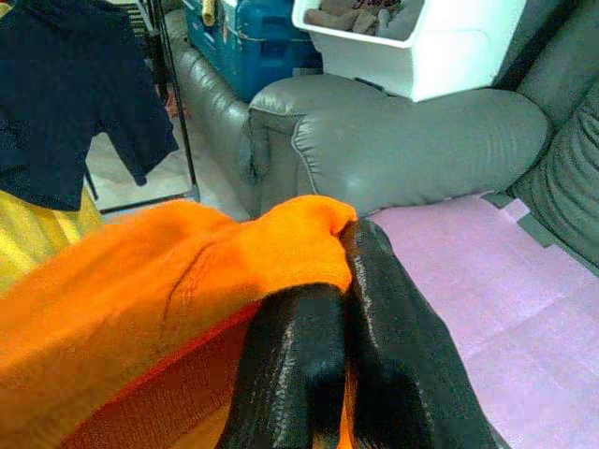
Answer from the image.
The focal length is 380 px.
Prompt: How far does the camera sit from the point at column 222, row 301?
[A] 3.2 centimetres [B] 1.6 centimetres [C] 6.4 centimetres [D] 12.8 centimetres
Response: C

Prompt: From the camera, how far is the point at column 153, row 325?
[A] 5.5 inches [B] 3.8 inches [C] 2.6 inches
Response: C

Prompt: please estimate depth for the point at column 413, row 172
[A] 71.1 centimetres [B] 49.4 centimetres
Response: A

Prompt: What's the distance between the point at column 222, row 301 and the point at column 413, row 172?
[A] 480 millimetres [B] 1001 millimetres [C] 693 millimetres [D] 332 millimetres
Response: C

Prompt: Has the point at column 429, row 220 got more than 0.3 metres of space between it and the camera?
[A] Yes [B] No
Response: A

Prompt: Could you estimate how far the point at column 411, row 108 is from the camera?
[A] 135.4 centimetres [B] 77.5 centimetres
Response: B

